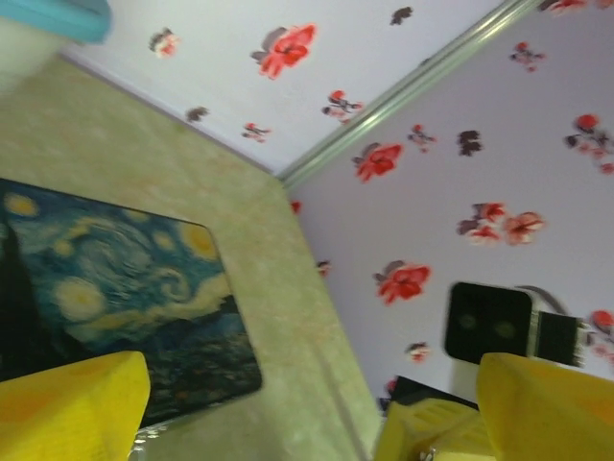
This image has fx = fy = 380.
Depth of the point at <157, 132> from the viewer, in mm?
592

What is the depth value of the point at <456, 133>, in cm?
77.7

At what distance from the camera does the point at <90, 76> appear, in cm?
52.9

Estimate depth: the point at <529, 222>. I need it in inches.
26.8

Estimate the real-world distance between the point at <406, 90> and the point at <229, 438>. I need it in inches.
29.2

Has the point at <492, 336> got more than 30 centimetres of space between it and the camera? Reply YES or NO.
NO

